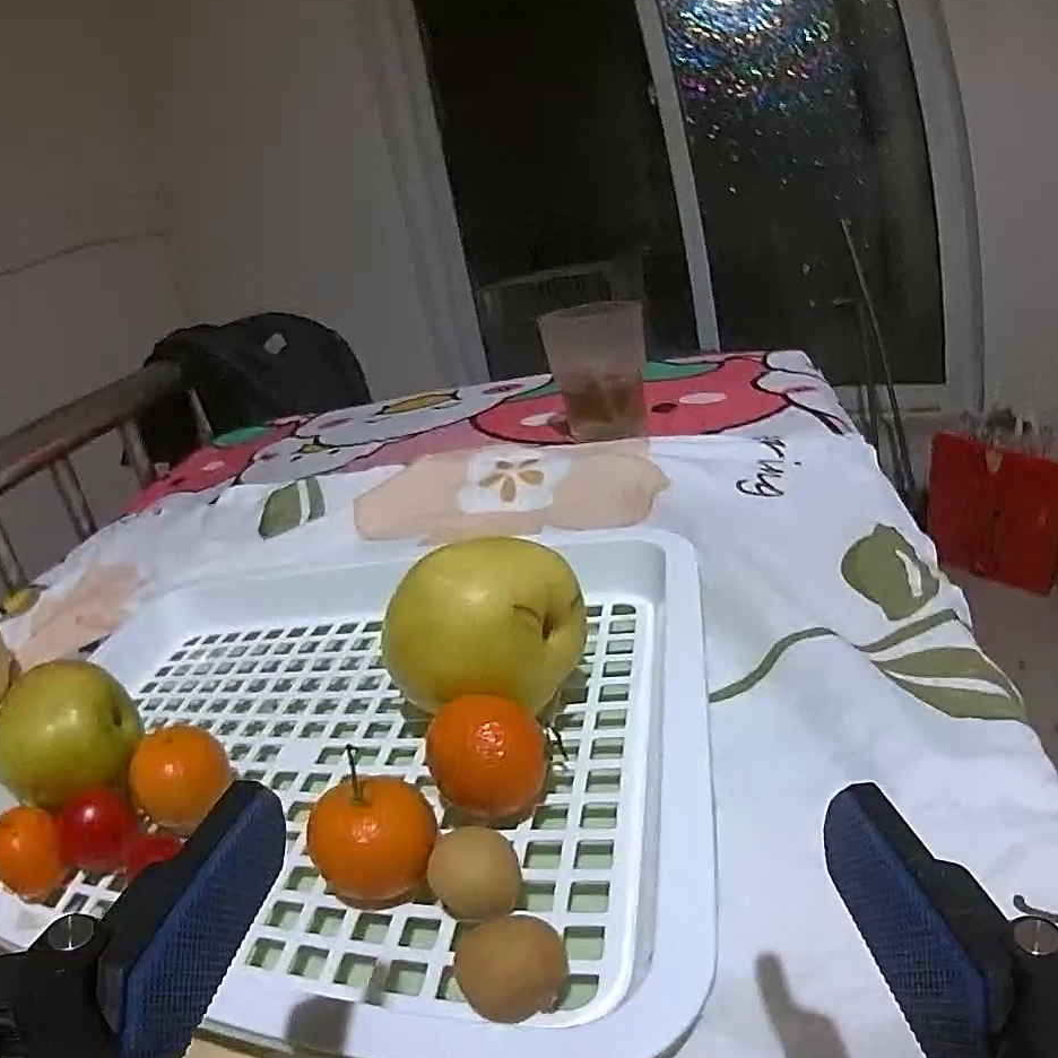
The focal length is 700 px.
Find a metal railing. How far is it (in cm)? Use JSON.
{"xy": [115, 407], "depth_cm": 77.2}
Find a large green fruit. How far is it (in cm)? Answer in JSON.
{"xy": [66, 728], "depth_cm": 21.3}
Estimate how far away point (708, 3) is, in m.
1.373
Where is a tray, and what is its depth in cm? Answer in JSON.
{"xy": [272, 661], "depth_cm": 33.1}
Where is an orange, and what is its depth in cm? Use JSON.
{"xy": [486, 744], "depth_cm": 20.0}
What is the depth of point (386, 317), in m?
1.984
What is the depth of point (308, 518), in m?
0.516
